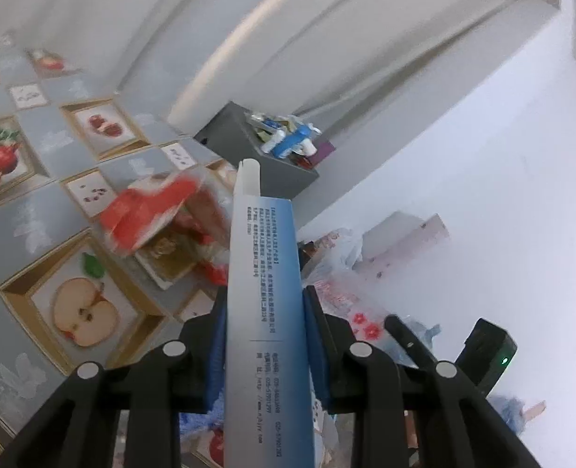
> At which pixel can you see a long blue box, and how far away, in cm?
(268, 333), 9.8 cm
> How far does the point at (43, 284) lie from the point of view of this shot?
19.3 cm
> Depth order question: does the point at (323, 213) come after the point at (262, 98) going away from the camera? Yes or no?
Yes
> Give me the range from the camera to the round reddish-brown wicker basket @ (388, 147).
No round reddish-brown wicker basket in view, so I can't say.
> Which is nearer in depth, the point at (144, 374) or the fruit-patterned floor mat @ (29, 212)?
The point at (144, 374)
